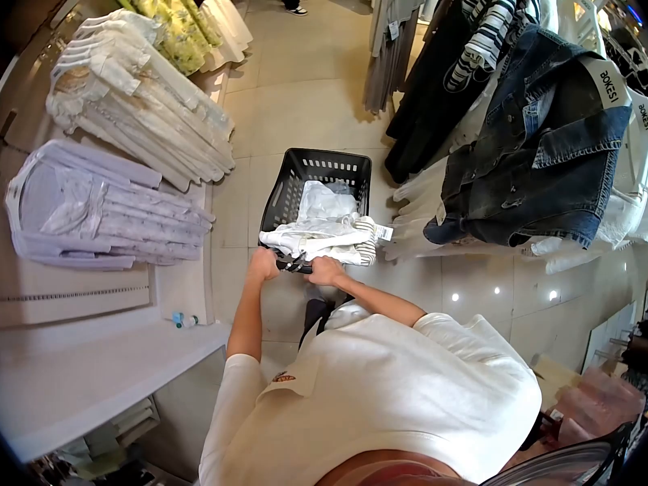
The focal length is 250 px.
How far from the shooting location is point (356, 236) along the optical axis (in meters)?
0.761

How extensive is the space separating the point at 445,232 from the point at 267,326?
119.9 cm

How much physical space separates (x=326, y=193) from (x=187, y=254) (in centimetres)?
88.5

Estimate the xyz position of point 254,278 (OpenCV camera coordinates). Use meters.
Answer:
(-0.161, 0.084, 0.565)

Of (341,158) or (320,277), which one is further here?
(341,158)

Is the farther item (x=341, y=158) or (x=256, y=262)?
(x=341, y=158)

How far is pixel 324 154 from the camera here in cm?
105.3

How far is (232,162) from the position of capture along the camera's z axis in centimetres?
138.2

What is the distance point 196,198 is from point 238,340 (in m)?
1.276

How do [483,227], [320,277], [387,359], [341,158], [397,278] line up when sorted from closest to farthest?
[387,359] → [483,227] → [320,277] → [341,158] → [397,278]

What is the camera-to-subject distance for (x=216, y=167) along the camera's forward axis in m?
1.264

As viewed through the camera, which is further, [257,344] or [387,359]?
[257,344]

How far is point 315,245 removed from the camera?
0.730 meters

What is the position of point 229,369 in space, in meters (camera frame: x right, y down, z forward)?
(-0.152, 0.207, 0.344)

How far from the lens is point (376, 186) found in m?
1.487

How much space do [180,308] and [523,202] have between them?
67.76 inches

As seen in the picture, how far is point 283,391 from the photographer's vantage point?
11.42 inches

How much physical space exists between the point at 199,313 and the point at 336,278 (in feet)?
3.898

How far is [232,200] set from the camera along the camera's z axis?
4.966ft

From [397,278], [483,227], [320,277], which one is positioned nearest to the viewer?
[483,227]

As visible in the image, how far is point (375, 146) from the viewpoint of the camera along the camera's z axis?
1.418 m

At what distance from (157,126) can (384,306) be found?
1.053 m

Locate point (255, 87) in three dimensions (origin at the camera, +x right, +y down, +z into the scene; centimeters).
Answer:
(-51.5, -115.0, 154.1)
